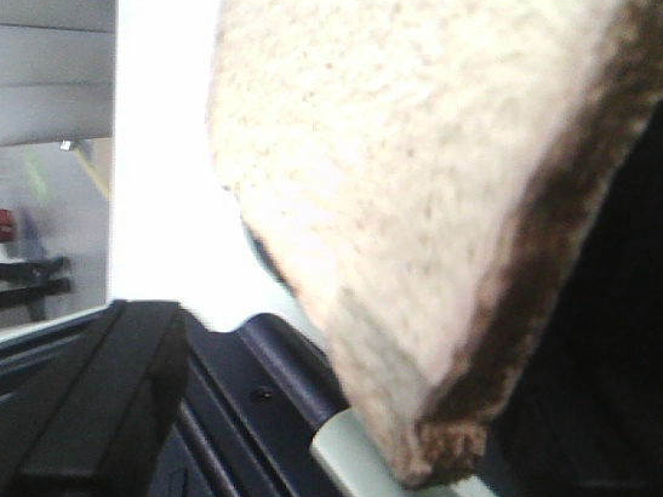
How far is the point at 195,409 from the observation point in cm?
18.4

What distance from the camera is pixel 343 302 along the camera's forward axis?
131 mm

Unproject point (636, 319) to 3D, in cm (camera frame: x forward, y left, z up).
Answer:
(9.8, -5.0, -1.1)

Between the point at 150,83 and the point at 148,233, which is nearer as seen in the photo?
the point at 150,83

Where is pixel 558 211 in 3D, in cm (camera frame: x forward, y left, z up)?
(8.1, -3.1, 0.5)

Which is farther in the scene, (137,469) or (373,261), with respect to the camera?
(373,261)

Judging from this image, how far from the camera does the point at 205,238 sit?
1.229ft

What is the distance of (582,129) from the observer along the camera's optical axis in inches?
3.08

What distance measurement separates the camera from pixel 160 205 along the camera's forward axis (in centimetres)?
42.8

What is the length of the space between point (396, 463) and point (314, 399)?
77mm

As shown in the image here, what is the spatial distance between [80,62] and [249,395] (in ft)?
4.191

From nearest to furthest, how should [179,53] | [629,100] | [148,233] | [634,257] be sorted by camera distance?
[629,100] → [634,257] → [179,53] → [148,233]

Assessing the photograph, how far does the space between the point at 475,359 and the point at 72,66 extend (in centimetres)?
136.3

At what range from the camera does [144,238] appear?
46.0cm

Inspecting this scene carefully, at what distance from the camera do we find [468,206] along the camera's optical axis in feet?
0.309

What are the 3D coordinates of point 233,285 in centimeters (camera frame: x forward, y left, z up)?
(34.9, 5.7, -2.1)

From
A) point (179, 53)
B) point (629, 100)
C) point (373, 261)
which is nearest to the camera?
point (629, 100)

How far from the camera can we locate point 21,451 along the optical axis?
7.1 centimetres

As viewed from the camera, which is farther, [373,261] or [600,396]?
[373,261]

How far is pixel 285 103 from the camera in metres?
0.149

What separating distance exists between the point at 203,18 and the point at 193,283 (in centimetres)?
16.6

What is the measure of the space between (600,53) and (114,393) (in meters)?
0.078

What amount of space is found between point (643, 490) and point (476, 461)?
0.038m
